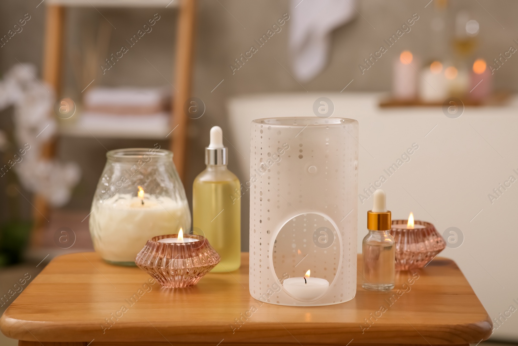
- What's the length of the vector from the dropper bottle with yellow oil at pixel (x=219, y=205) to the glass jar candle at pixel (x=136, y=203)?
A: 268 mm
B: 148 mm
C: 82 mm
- C
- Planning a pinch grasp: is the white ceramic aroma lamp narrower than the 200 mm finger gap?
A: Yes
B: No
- A
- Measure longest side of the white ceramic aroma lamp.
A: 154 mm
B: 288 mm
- A
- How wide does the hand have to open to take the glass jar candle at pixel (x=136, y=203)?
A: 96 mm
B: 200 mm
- A
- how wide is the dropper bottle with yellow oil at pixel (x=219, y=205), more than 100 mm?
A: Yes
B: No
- B
